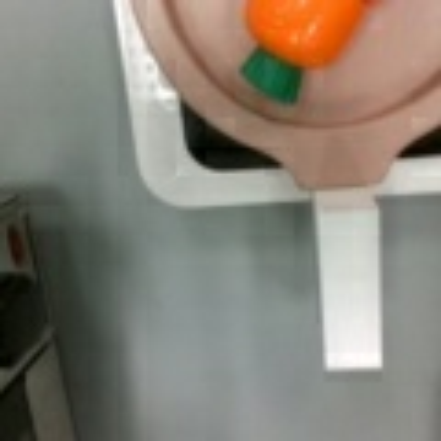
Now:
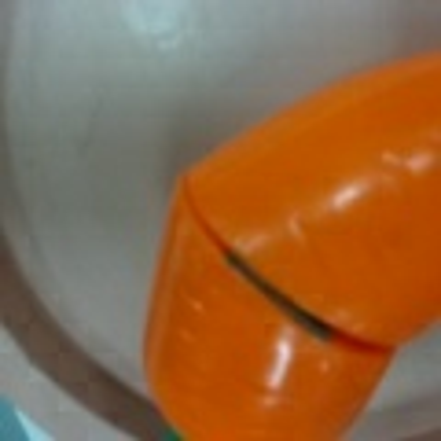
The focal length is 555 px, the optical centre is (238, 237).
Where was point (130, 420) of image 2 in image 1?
[212, 81]
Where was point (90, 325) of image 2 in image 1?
[196, 29]
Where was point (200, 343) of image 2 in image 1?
out of view
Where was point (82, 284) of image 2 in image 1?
[199, 1]
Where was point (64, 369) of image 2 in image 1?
[183, 44]
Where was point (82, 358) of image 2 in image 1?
[190, 46]
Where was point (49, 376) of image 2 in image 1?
[177, 42]
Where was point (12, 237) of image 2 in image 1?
out of view
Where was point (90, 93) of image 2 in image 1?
out of view
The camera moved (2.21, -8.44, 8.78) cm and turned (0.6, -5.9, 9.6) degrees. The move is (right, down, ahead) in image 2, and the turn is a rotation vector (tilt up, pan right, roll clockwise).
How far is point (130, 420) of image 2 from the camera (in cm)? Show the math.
Same point in image 1: (212, 81)
Lens distortion: small
Without the rotation = (212, 81) rotated by (-0.6, 5.9, -9.6) degrees = (244, 89)
Shift in y = 89 − 420 = -331 px
Pixels from centre = 89 − 237 = -148 px
Depth = (focal length × move down − pixels from centre × move ahead) / shift = (555 × (-8.44) − (-148) × 8.78) / (-331) = (-4684.2 − (-1299.44)) / (-331) = -3384.76 / (-331) = 10.2 cm
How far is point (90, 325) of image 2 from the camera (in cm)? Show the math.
Same point in image 1: (196, 29)
Lens distortion: small
Without the rotation = (196, 29) rotated by (-0.6, 5.9, -9.6) degrees = (220, 42)
Shift in y = 42 − 325 = -283 px
Pixels from centre = 42 − 237 = -195 px
Depth = (focal length × move down − pixels from centre × move ahead) / shift = (555 × (-8.44) − (-195) × 8.78) / (-283) = (-4684.2 − (-1712.1)) / (-283) = -2972.1 / (-283) = 10.5 cm
